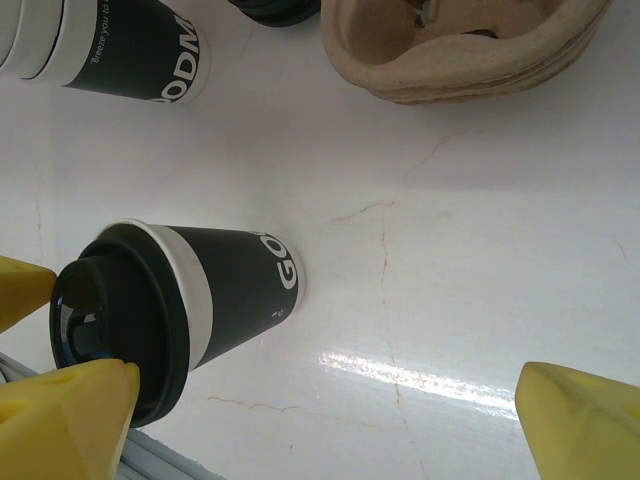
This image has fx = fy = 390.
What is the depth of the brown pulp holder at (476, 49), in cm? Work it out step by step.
True size: about 9.5 cm
Edges: (327, 52), (581, 52)
Size in pixels = 581 - 327 = 254 px
Distance from the camera = focal length * true size / size in pixels = 390 * 9.5 / 254 = 14.6 cm
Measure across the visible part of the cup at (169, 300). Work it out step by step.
True size: about 8.0 cm
Edges: (110, 226), (215, 357)
Size in pixels = sqrt((215 - 110)^2 + (357 - 226)^2) = 168 px
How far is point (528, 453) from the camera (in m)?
0.20
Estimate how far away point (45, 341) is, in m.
0.49
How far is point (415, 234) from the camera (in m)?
0.22
